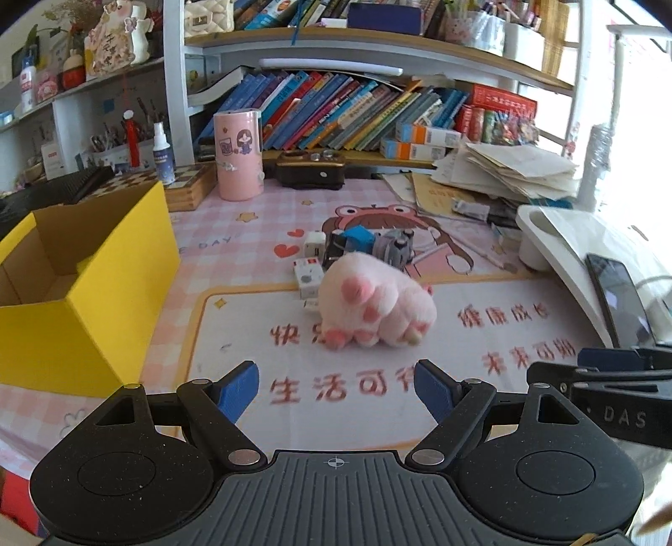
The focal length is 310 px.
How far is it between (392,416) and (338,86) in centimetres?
64.8

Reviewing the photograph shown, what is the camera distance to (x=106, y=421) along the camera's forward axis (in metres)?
0.07

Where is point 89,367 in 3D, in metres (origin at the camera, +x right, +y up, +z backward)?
(-0.196, -0.062, -0.184)

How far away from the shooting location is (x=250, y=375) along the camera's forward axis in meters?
0.12

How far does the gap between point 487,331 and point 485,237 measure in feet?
0.72

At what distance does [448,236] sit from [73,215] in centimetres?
54.2

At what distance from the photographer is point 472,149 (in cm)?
56.4

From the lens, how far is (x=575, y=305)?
1.116 feet

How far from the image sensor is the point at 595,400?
0.305ft

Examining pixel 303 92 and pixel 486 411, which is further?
pixel 303 92

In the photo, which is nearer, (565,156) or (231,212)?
(231,212)

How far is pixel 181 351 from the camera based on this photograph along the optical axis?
0.875 feet

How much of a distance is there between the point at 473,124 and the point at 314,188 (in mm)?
446

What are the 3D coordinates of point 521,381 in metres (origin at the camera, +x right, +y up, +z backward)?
(0.175, -0.088, -0.253)

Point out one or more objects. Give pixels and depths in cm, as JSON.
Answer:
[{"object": "printed desk mat", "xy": [448, 343], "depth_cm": 29.1}, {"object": "pink cylinder", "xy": [237, 155], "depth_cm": 47.4}, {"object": "open yellow cardboard box", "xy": [80, 294], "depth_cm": 16.1}, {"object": "pink plush paw", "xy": [376, 308], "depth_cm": 24.6}, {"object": "dark case", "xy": [311, 170], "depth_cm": 55.0}]

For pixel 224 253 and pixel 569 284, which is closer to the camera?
pixel 569 284

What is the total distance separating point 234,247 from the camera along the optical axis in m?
0.41

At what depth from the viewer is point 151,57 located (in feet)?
1.46
